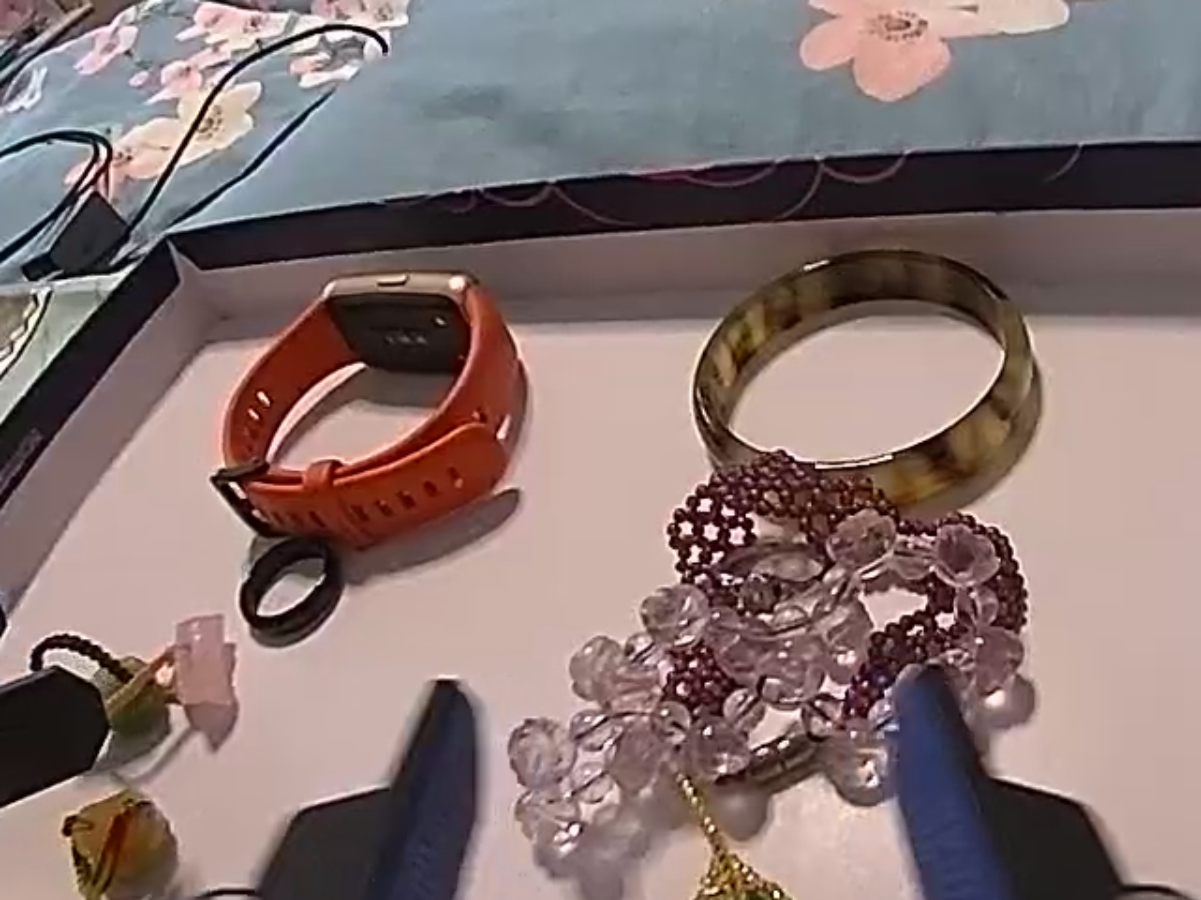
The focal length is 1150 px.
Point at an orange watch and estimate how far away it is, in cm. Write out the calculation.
Location: (409, 323)
Edges: (242, 519), (503, 317)
Apparent span = √((503 − 242)² + (519 − 317)²) = 330 px
Actual span ≈ 6.8 cm
Depth = focal length × actual span ÷ apparent span = 1150 × 6.8 ÷ 330 = 23.7 cm
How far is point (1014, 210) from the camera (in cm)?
20.9
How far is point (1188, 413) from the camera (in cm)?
18.4
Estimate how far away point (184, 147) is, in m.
0.75
